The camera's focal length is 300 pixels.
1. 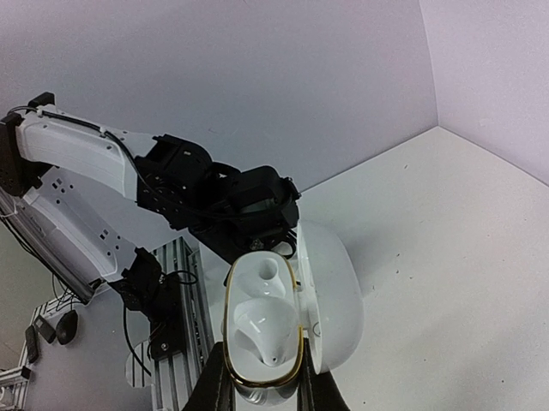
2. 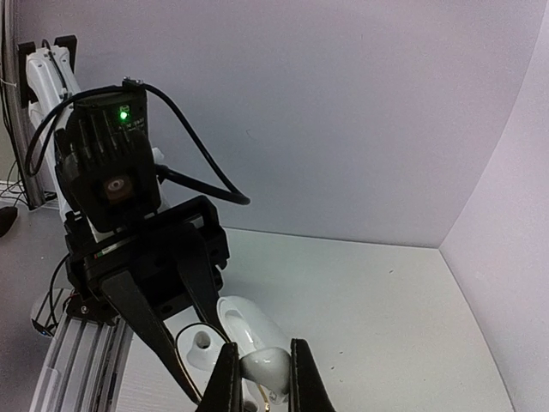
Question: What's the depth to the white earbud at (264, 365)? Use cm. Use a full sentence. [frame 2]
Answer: Looking through the camera, the white earbud at (264, 365) is about 8.5 cm away.

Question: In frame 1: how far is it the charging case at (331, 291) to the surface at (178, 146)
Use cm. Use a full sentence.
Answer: The estimated distance from the surface at (178, 146) to the charging case at (331, 291) is 28.7 cm.

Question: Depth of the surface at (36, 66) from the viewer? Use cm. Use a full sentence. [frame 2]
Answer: Along the camera's viewing axis, the surface at (36, 66) is 26.1 cm out.

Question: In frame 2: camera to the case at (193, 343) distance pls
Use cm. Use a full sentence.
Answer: From the lens, the case at (193, 343) is about 12.1 cm away.

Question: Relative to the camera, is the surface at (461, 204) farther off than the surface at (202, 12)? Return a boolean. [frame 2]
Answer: True

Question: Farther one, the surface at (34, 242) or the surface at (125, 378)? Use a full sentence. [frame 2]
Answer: In terms of distance to the camera, between the surface at (34, 242) and the surface at (125, 378) the larger belongs to the surface at (34, 242).

